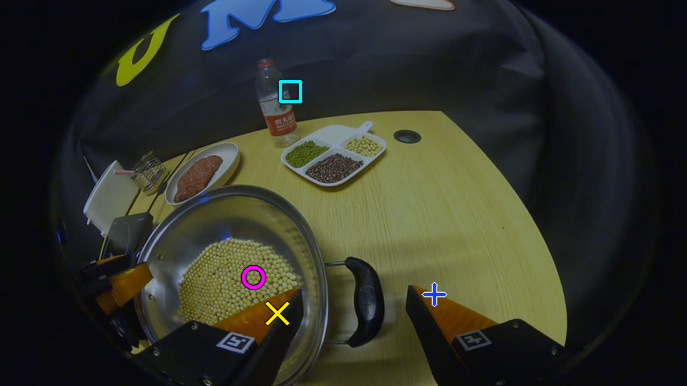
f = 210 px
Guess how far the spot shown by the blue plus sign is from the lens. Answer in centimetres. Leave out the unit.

11.2

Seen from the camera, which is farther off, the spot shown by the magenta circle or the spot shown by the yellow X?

spot shown by the magenta circle

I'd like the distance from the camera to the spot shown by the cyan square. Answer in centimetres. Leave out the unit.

44.6

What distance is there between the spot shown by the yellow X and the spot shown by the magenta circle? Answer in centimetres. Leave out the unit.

12.6

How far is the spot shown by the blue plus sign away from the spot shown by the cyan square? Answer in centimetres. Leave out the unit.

53.8

